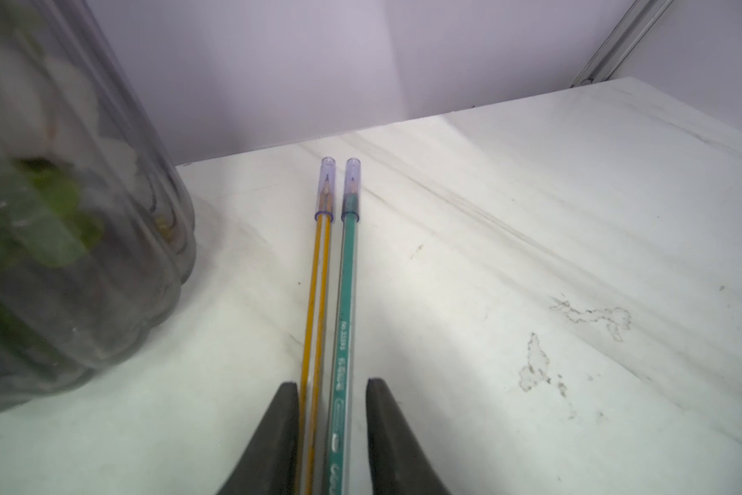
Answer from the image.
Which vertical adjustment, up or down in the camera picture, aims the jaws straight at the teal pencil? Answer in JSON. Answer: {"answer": "down"}
